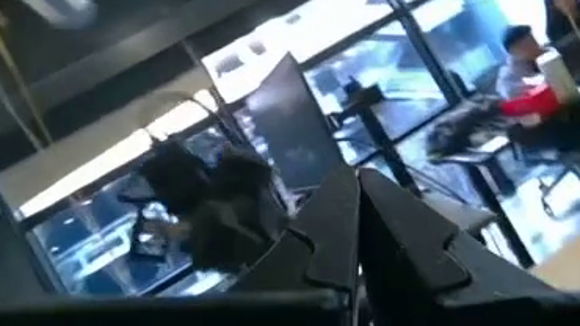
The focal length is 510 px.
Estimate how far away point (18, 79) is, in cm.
337.3
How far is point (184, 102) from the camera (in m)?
3.74
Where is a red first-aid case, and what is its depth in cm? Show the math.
Pixel: (536, 102)
Opposite edges: (511, 115), (555, 94)
Size in pixels = √((555 - 511)² + (115 - 94)²) = 49 px
Physical size ≈ 23.7 cm
Depth = focal length · physical size / size in pixels = 510 · 23.7 / 49 = 246.7 cm
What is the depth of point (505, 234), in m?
3.09
